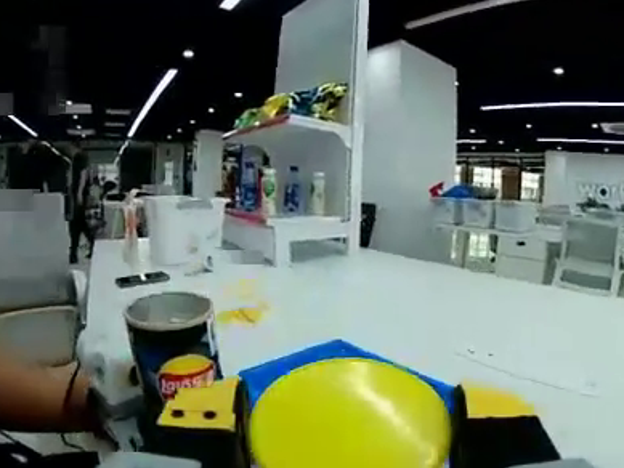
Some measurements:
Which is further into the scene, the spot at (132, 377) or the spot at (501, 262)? the spot at (501, 262)
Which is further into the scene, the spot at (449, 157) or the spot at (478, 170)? the spot at (478, 170)
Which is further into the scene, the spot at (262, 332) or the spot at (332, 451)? the spot at (262, 332)
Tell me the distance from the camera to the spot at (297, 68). 5.4 ft
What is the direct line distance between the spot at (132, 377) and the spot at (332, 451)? 0.9 ft
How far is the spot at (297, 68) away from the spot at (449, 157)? 8.1 ft
